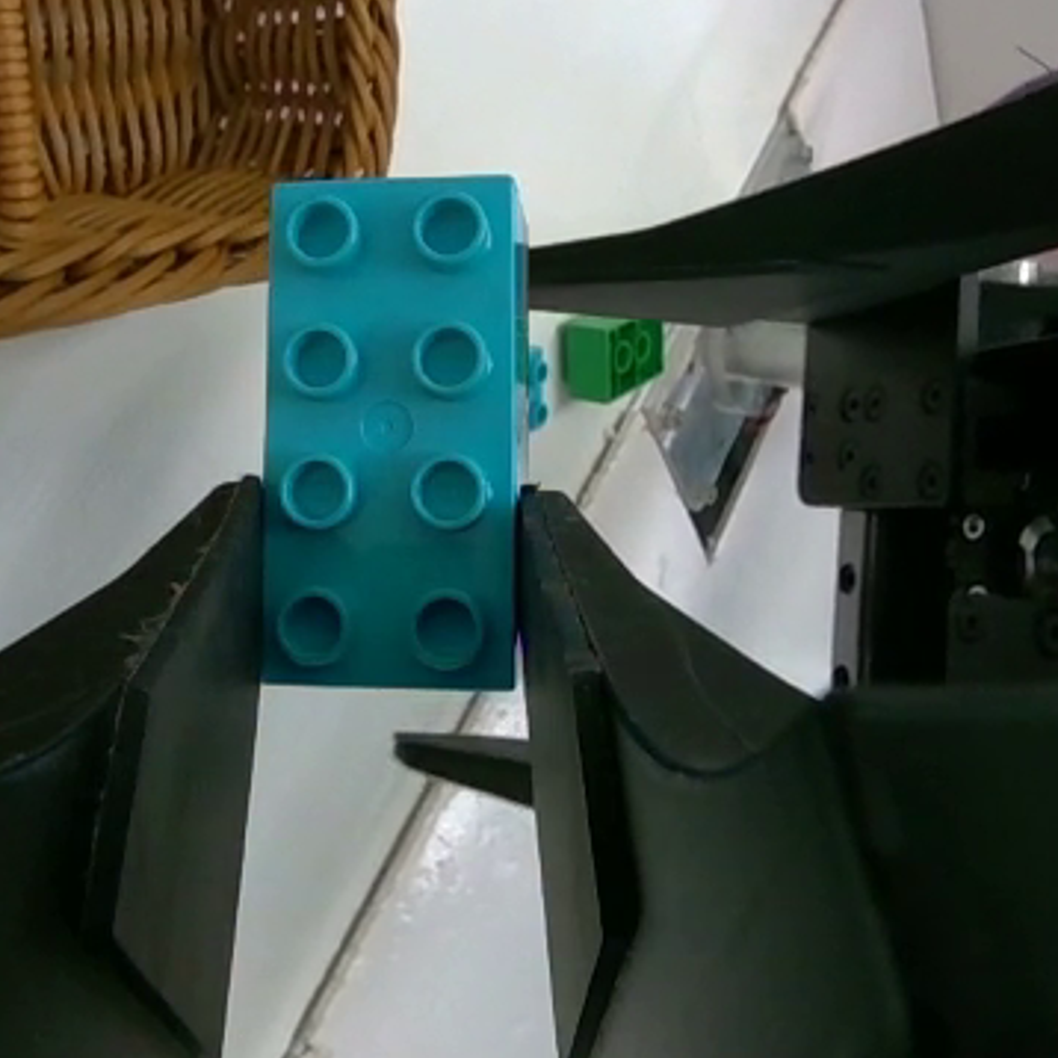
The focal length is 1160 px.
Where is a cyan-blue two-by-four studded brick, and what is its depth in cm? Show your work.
Position in the image: (397, 276)
Edge pixels: (394, 181), (394, 687)
Size in the image = 687 - 181 = 506 px
True size ≈ 6.2 cm
Depth = focal length * true size / size in the image = 1160 * 6.2 / 506 = 14.2 cm
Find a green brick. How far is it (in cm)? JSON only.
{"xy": [607, 353], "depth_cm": 46.4}
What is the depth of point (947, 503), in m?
0.198
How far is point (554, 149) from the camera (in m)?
0.446
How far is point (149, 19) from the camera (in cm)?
28.1
